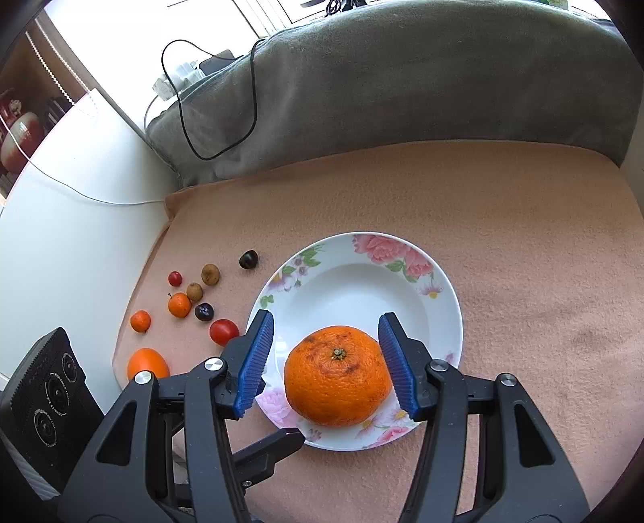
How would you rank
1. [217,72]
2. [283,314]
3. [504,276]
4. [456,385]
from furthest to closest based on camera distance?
1. [217,72]
2. [283,314]
3. [504,276]
4. [456,385]

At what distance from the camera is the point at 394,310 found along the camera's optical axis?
196 millimetres

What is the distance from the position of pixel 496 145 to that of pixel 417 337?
0.783ft

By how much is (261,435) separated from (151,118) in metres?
0.60

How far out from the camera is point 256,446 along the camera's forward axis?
0.09 metres

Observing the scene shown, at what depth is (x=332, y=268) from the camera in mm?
231

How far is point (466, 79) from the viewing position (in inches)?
6.78

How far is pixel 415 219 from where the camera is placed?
0.779ft

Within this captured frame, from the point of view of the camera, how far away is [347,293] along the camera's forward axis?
223mm

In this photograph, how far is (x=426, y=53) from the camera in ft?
0.54

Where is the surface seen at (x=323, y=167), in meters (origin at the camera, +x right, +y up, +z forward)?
(0.000, 0.121, 0.330)

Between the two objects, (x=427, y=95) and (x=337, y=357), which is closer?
(x=337, y=357)

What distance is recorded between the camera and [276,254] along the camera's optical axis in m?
0.30

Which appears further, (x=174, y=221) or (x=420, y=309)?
(x=174, y=221)

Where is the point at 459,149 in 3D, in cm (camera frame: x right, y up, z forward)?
(16.1, 12.4, 24.2)

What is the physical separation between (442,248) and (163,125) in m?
0.51

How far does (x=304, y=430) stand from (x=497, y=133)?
0.36m

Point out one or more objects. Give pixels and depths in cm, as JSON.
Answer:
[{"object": "big orange", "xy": [337, 374], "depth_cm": 13.5}, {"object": "flowered plate", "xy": [403, 277], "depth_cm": 19.6}]
